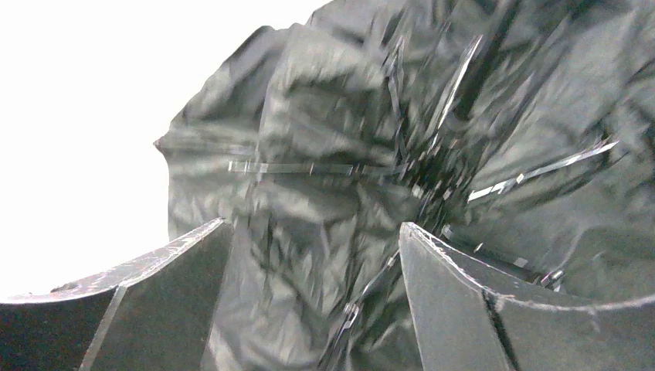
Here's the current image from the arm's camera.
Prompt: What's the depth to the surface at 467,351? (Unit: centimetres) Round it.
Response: 8

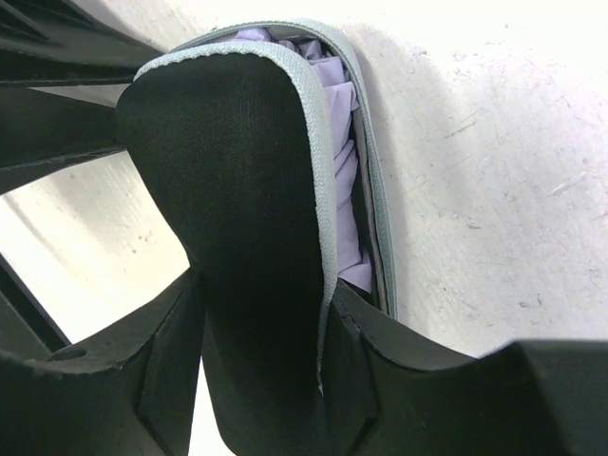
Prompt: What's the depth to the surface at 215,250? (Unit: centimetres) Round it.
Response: 12

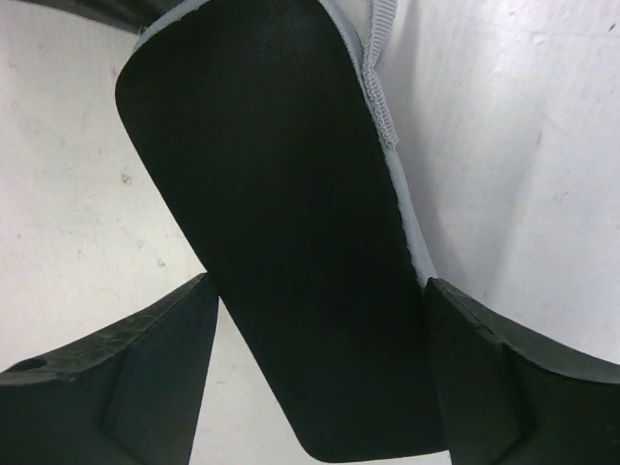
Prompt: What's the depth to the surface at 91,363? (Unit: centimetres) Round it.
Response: 8

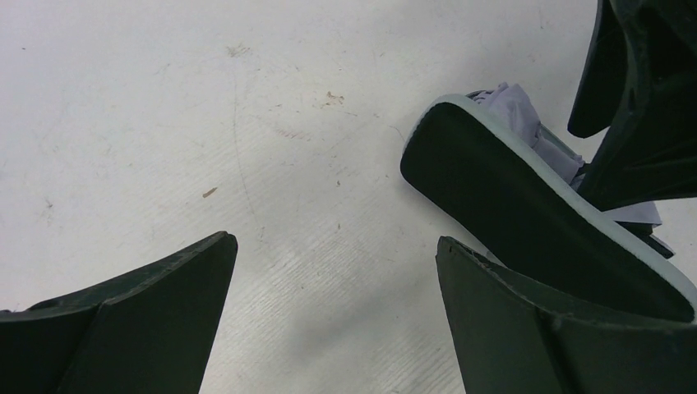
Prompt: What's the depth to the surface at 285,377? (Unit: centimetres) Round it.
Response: 24

